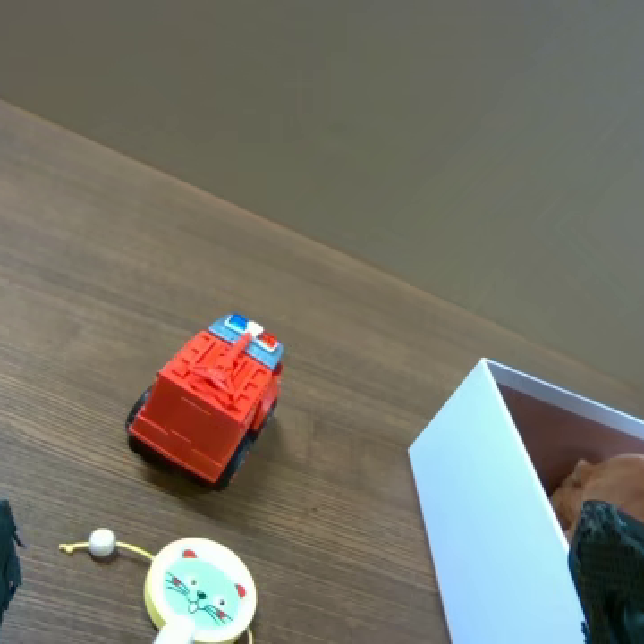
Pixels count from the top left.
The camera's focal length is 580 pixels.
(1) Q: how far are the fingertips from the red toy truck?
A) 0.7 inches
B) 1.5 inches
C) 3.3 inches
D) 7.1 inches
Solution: D)
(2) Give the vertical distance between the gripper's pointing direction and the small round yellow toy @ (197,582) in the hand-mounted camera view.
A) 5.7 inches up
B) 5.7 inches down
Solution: B)
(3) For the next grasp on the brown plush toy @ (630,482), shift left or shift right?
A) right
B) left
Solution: A)
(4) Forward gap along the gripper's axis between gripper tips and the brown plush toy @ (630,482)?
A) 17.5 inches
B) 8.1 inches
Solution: B)
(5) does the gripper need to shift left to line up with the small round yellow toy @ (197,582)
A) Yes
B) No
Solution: A)
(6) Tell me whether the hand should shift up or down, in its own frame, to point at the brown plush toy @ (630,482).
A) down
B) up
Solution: A)
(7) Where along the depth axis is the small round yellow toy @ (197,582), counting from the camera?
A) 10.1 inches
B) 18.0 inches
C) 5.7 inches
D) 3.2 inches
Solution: A)
